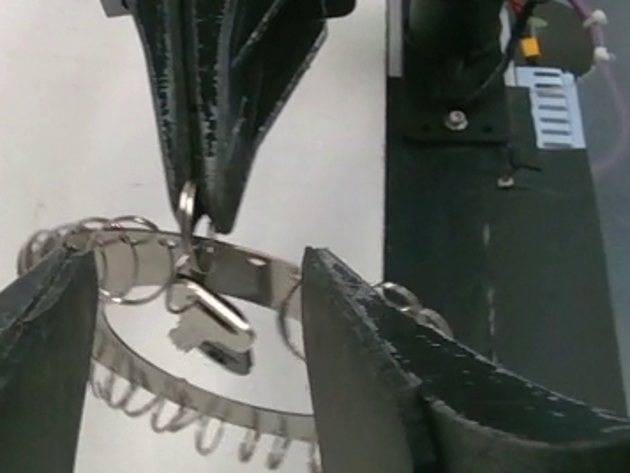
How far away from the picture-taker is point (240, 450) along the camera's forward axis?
16.24 inches

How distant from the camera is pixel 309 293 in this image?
14.9 centimetres

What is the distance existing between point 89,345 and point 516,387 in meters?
0.09

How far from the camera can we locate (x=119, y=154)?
0.51 meters

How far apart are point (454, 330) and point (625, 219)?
0.13m

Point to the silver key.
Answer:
(212, 322)

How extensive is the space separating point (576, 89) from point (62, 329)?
1.612ft

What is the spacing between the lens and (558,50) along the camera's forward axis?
0.56 meters

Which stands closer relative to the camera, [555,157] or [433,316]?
[433,316]

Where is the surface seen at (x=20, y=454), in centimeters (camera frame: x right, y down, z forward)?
(-3.8, 2.8, 9.6)

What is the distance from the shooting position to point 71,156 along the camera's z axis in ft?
1.67

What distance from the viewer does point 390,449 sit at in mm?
86

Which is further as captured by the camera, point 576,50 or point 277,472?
point 576,50

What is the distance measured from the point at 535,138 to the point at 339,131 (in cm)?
12.6

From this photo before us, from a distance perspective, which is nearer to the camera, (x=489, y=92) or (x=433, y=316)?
(x=433, y=316)

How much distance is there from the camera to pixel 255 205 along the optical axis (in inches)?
19.39

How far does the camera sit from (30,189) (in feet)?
1.62

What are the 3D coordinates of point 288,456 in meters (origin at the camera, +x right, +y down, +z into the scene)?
(-0.016, 0.115, 0.415)
